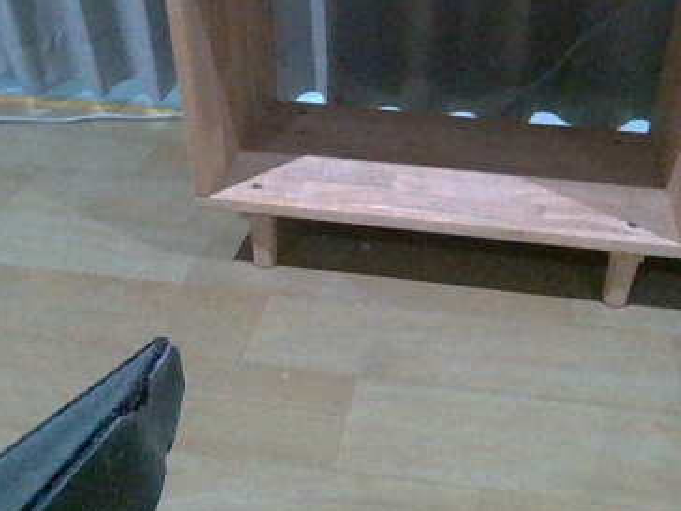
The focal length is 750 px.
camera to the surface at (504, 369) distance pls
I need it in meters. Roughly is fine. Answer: 0.83m
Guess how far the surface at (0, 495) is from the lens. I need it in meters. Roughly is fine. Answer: 0.07m
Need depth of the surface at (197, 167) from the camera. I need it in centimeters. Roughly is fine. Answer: 90cm
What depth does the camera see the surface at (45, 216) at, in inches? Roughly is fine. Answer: 44in
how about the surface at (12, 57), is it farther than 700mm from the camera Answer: yep
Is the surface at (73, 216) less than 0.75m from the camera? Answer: nope
